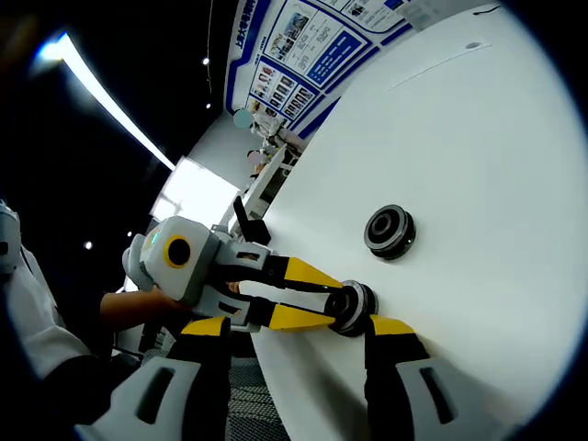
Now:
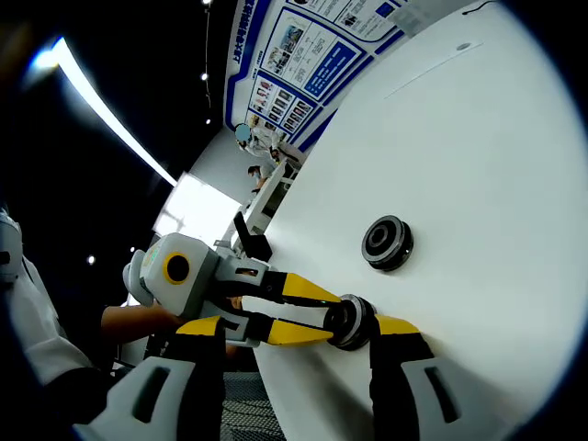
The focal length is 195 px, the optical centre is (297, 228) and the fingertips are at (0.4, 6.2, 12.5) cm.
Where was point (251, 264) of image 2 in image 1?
[252, 248]
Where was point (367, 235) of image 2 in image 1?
[369, 223]
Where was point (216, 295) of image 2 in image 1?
[216, 279]
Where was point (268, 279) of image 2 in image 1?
[270, 264]
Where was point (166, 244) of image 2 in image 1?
[168, 228]
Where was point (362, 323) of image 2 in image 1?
[364, 310]
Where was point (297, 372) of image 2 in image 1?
[294, 360]
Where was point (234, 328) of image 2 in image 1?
[234, 312]
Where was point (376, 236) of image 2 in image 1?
[379, 224]
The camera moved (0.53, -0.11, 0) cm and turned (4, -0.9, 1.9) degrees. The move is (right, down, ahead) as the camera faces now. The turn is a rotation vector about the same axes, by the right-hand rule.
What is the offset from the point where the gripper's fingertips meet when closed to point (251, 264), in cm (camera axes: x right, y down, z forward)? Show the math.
Same point in image 1: (252, 248)
Lens distortion: small
With the camera's turn undone = (252, 248) rotated by (-4, 0.9, -1.9) degrees = (256, 263)
Shift in x = 256 - 251 = 5 px, too small to triangulate
Depth by eye ~ 17.2 cm
Right of the camera ~ -4.3 cm
Down from the camera ~ 3.3 cm
Offset = (right, down, depth) - fingertips = (-4.3, 3.3, 17.2) - (0.4, 6.2, 12.5) = (-4.7, -2.9, 4.7) cm
Between the fingers? no
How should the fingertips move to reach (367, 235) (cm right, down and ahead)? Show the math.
Same point in image 1: (369, 223)
Lens distortion: small
With the camera's turn undone = (369, 223) rotated by (-4, 0.9, -1.9) degrees = (373, 234)
Shift in x = 373 - 367 = 6 px, too small to triangulate
Depth by eye ~ 15.5 cm
Right of the camera ~ 5.8 cm
Down from the camera ~ 0.6 cm
Offset = (right, down, depth) - fingertips = (5.8, 0.6, 15.5) - (0.4, 6.2, 12.5) = (5.4, -5.6, 3.0) cm
Between the fingers? no
